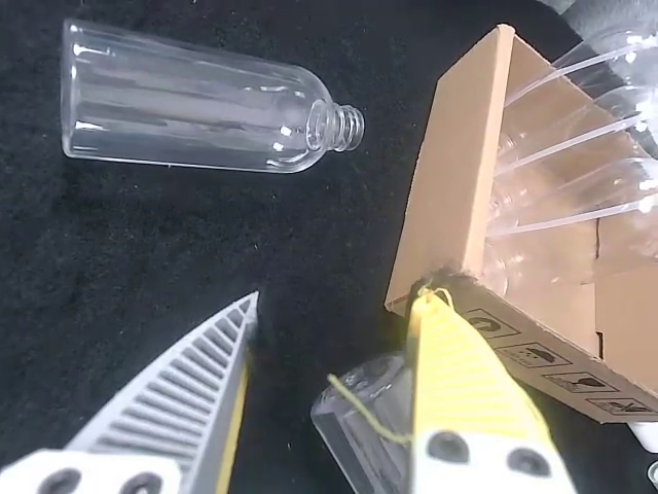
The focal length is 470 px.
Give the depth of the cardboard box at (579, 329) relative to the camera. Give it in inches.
11 inches.
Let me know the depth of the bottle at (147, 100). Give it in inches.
6 inches.
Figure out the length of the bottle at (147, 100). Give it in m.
0.11 metres.
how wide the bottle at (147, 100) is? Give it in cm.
4 centimetres.
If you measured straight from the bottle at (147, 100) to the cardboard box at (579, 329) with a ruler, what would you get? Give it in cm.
26 centimetres.
